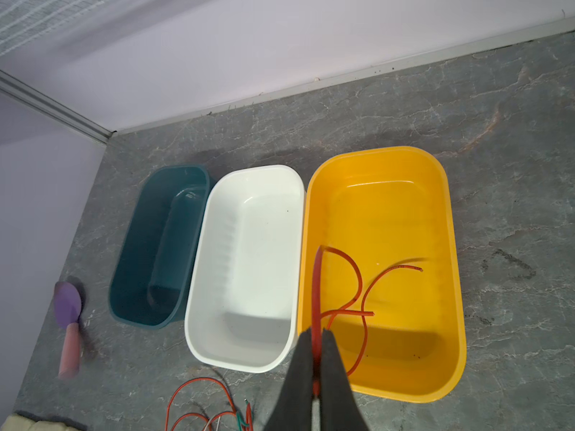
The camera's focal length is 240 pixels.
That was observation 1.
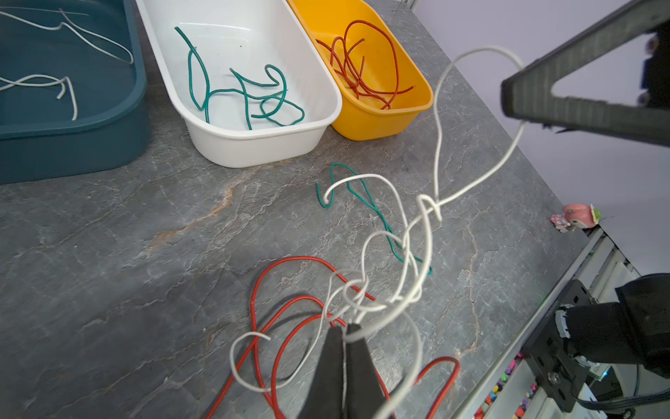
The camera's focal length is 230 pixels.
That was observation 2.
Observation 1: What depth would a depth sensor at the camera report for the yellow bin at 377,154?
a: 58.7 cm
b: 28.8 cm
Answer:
b: 28.8 cm
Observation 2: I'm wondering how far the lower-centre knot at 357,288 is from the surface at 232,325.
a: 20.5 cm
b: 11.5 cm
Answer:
b: 11.5 cm
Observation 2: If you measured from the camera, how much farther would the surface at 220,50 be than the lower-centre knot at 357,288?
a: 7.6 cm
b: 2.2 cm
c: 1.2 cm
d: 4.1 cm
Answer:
a: 7.6 cm
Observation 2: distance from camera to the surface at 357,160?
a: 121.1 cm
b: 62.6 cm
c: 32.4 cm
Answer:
c: 32.4 cm
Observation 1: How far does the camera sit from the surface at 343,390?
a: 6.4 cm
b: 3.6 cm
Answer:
a: 6.4 cm
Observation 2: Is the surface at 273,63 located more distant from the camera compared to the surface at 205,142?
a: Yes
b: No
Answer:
a: Yes
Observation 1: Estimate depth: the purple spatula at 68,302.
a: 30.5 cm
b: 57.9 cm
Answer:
b: 57.9 cm
